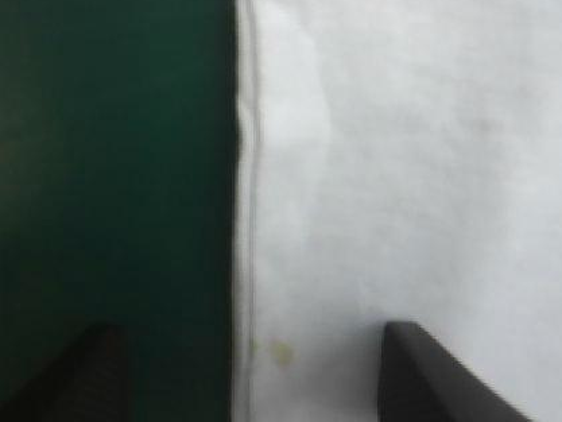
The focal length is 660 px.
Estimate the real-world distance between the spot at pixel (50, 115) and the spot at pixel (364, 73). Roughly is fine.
6 centimeters.

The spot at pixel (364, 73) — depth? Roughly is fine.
12 centimeters.

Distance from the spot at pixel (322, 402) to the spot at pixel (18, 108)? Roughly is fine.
8 centimeters.

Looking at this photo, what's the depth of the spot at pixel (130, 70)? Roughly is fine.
11 centimeters.

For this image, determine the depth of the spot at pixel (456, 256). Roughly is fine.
13 centimeters.

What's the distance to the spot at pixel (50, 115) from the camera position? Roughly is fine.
12 centimeters.

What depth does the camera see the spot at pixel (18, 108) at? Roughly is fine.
11 centimeters.

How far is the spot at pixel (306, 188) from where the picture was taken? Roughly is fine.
12 centimeters.

